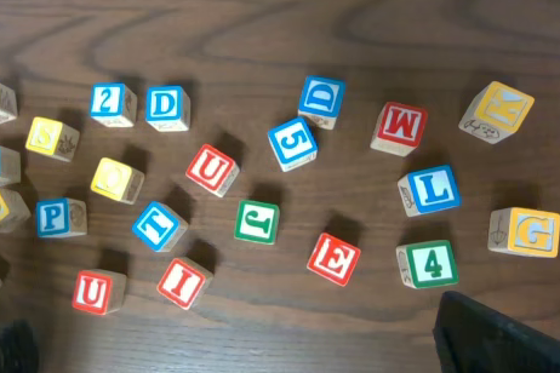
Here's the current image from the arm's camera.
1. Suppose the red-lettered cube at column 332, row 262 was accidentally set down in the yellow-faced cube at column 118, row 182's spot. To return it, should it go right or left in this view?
right
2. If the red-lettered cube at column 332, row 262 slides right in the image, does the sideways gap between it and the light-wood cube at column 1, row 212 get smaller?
no
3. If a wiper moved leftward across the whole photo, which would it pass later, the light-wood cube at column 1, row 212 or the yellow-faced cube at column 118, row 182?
the light-wood cube
